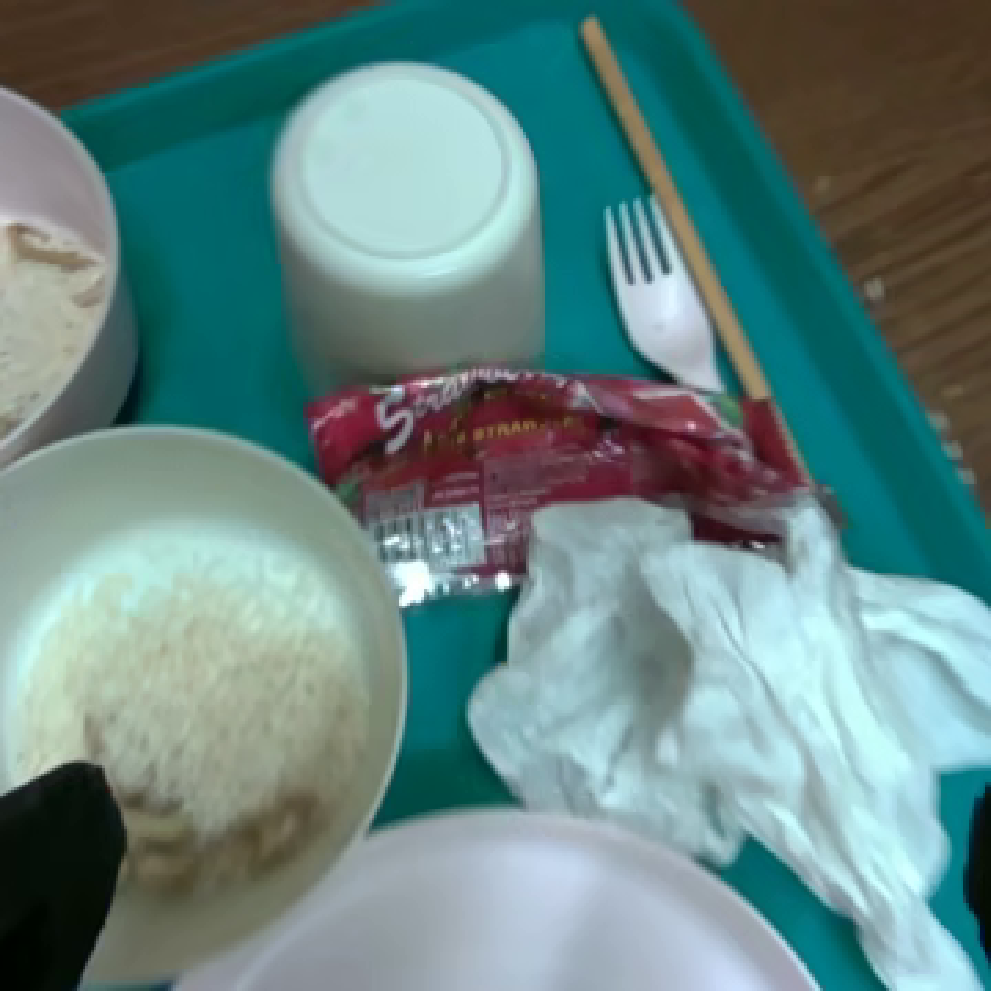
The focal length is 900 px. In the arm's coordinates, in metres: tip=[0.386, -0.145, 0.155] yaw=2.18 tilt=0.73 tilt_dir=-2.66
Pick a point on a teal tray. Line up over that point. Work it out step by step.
Teal tray: at (180, 136)
Spot straight below the gripper: (478, 767)
Offset right in the image: about -0.099 m
Offset up in the image: about 0.189 m
Image right, in the arm's axes = (cos(yaw), sin(yaw)) = (cos(2.18), sin(2.18)) = (-0.572, 0.820)
Image up, in the arm's axes = (-sin(yaw), cos(yaw)) = (-0.820, -0.572)
Move = offset right * image right + offset up * image up = -0.099 * (-0.572, 0.820) + 0.189 * (-0.820, -0.572) = (-0.098, -0.189) m
Target = tip + move = (0.386, -0.145) + (-0.098, -0.189) = (0.288, -0.334) m
Distance to move = sqrt((-0.098)^2 + (-0.189)^2) = 0.213 m
Lined up before the move (within 0.02 m)? 0.213 >= 0.02, so no
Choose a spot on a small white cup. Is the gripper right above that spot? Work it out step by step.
Small white cup: at (408, 174)
Spot straight below the gripper: (478, 767)
Offset right in the image: about -0.022 m
Offset up in the image: about 0.125 m
Image right, in the arm's axes = (cos(yaw), sin(yaw)) = (cos(2.18), sin(2.18)) = (-0.572, 0.820)
Image up, in the arm's axes = (-sin(yaw), cos(yaw)) = (-0.820, -0.572)
Move = offset right * image right + offset up * image up = -0.022 * (-0.572, 0.820) + 0.125 * (-0.820, -0.572) = (-0.090, -0.090) m
Target = tip + move = (0.386, -0.145) + (-0.090, -0.090) = (0.296, -0.235) m
Distance to move = sqrt((-0.090)^2 + (-0.090)^2) = 0.127 m
Lined up (within 0.02 m)? 0.127 >= 0.02, so no
